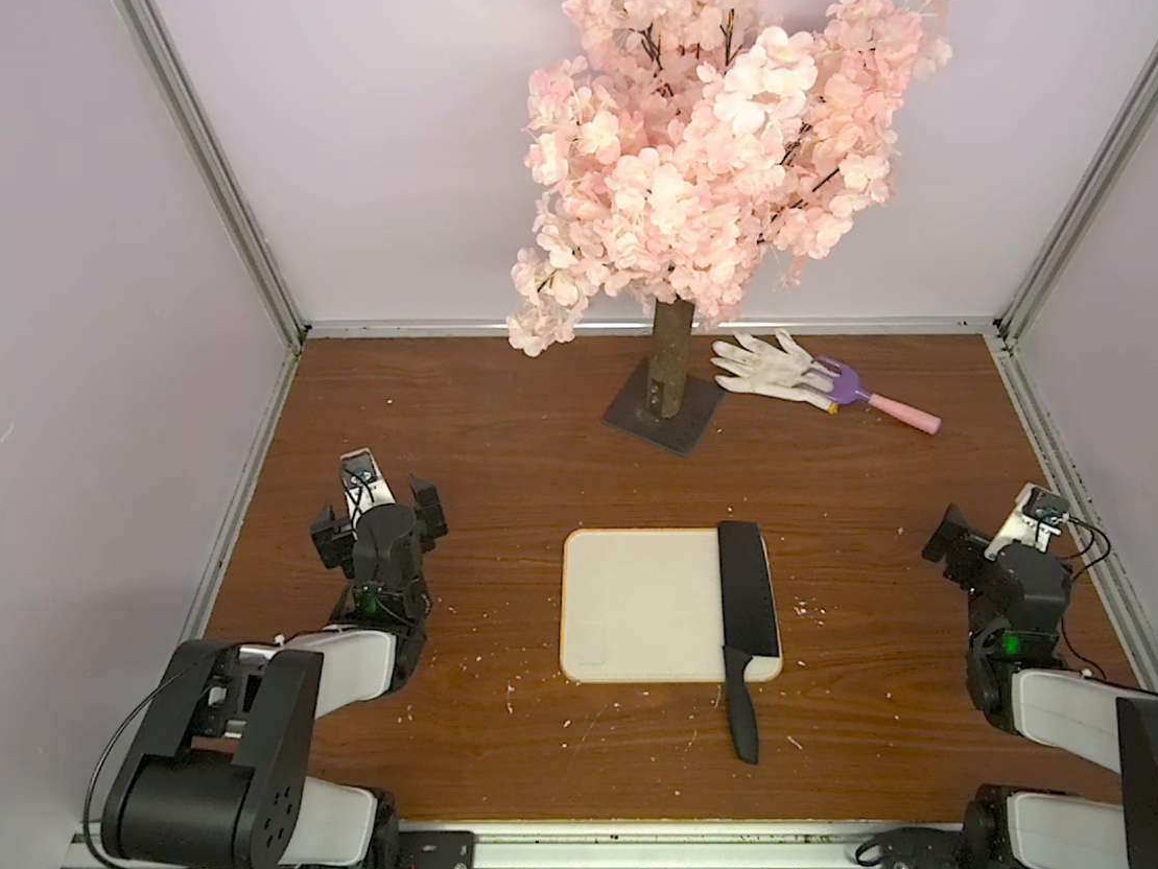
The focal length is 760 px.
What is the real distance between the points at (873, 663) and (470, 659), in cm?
47.6
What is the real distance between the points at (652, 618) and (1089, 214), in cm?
82.4
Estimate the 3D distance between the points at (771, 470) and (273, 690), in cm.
74.4
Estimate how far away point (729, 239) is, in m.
0.70
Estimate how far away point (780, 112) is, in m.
0.53
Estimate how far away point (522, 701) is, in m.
0.86
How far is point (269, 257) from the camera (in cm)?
115.6
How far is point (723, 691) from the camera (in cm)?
86.0
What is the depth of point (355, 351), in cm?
125.8
